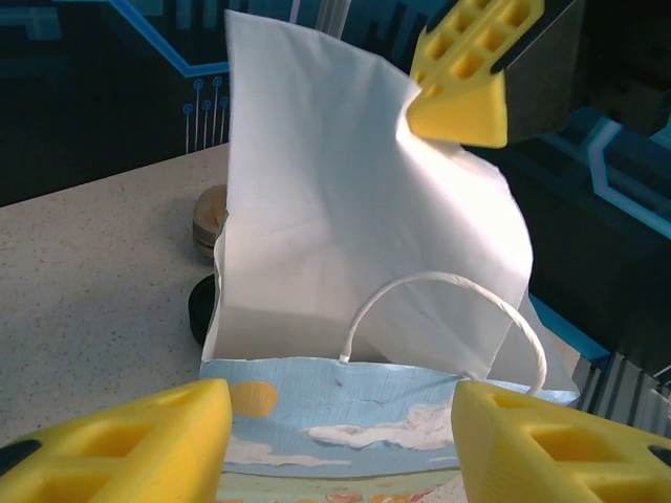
[request] Is it the surface at x=371, y=379 or the black lid at x=199, y=309 that's farther from the camera?
[reply] The black lid at x=199, y=309
[request] At what distance from the camera does the surface at x=129, y=236 appear? Roughly is fine.
[reply] 56 centimetres
[request] Say the depth of the surface at x=564, y=327. Roughly is fine.
[reply] 69 centimetres
[request] What is the distance between the surface at x=564, y=327 and the black lid at x=199, y=309, measured point to point? Roughly is fine.
[reply] 59 centimetres
[request] Could you work out the distance between the surface at x=129, y=236 and the surface at x=28, y=110? Roughly is fine.
[reply] 19 centimetres
